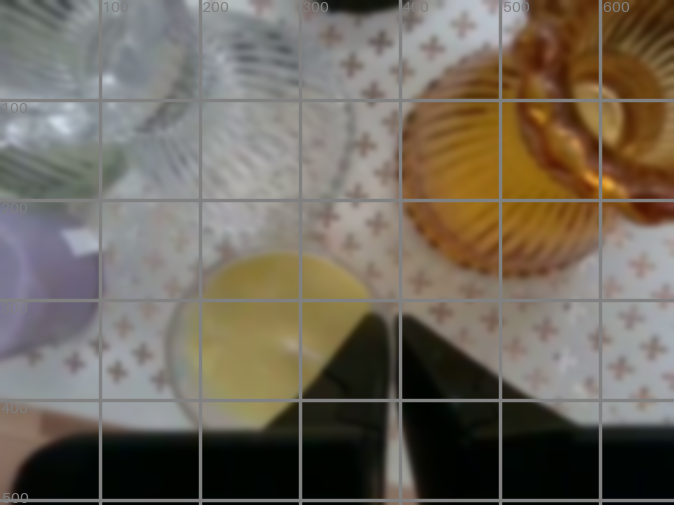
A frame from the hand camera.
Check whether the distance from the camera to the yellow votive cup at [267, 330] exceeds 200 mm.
no
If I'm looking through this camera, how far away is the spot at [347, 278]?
113 mm
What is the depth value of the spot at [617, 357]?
136 mm
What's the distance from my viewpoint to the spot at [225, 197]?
150 mm
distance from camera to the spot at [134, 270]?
155 mm
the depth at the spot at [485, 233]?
117 mm
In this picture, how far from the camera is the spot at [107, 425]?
162 mm
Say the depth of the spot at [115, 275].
156 mm
